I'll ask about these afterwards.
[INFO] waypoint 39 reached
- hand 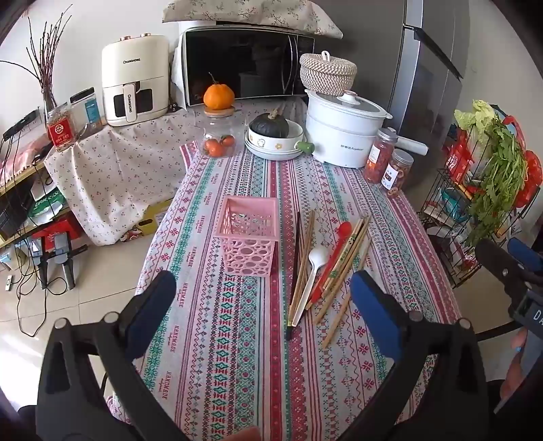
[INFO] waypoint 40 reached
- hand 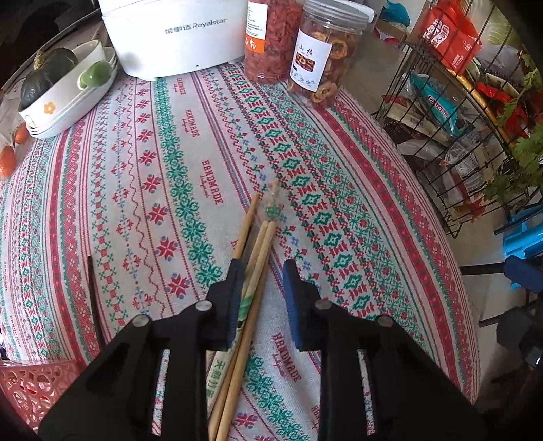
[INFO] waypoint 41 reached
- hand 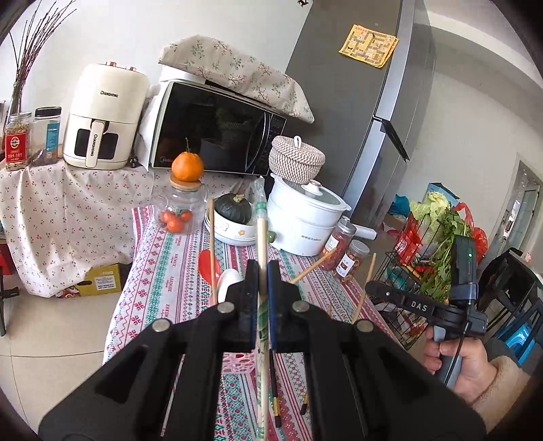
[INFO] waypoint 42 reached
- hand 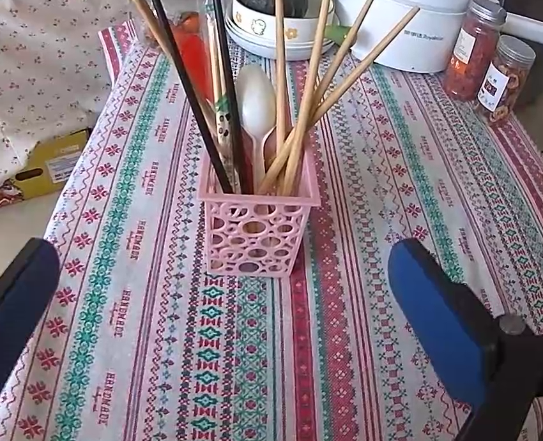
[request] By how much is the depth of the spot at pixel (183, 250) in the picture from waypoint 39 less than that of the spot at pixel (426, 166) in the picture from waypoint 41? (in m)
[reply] 1.806 m
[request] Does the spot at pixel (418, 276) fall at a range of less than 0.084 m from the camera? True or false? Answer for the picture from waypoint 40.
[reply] false
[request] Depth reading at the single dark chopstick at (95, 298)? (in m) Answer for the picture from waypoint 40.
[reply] 0.113 m
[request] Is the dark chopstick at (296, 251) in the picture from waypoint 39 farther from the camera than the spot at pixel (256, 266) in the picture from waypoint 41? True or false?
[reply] true
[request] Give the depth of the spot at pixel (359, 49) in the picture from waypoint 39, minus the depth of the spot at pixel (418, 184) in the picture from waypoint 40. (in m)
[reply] 0.369 m
